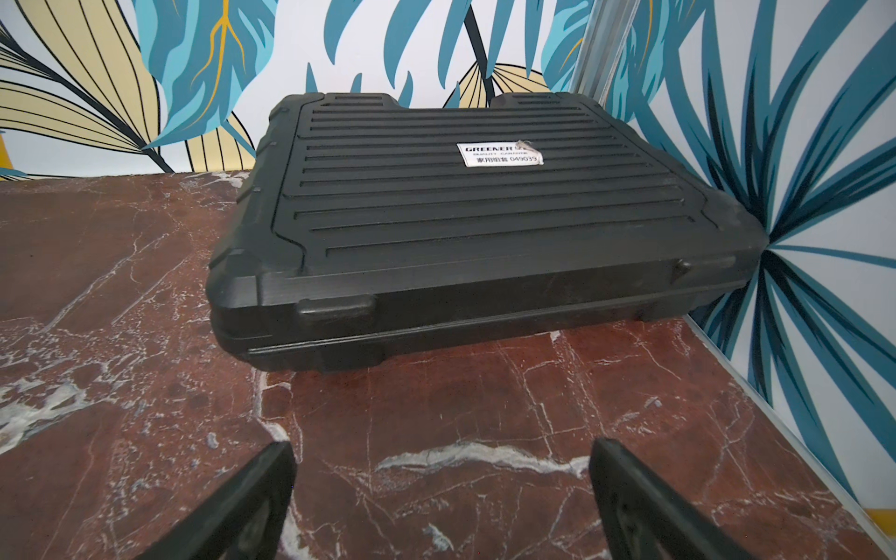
[request] What's the depth of the white label in this frame? Report lengths in mm.
[reply] about 262 millimeters
[request] In 3D, how far are the fingertips from the ribbed black plastic case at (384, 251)? Report lengths in mm.
[reply] about 109 millimeters
[request] gripper to the white label: go left or go right?
[reply] right
[request] What up/down adjustment of the end effector, in its own frame, centers it on the white label? Report lengths in mm.
[reply] up by 55 millimeters
